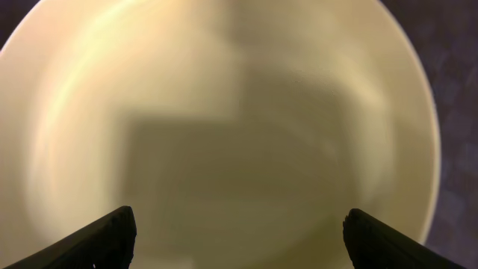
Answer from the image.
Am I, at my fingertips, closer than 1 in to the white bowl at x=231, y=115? no
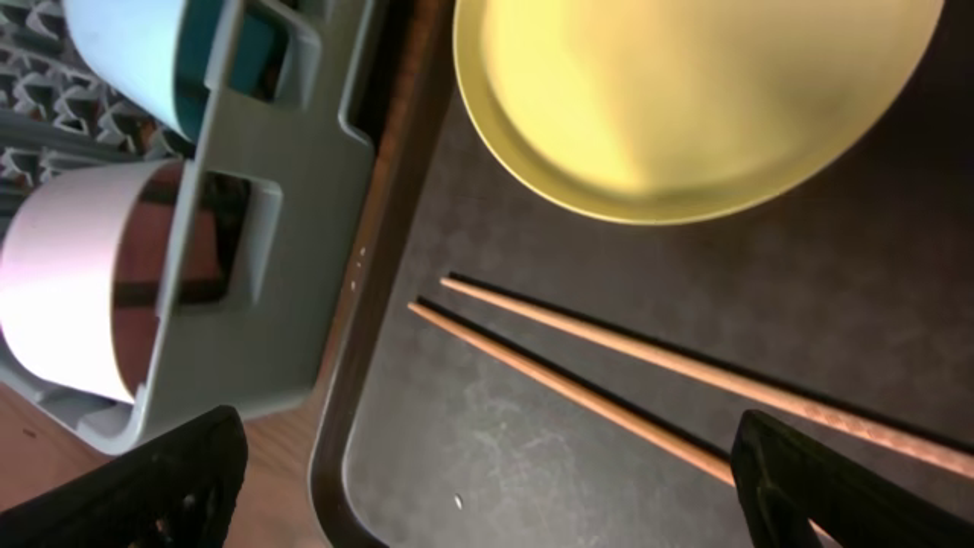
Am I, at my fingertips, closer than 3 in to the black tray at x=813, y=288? no
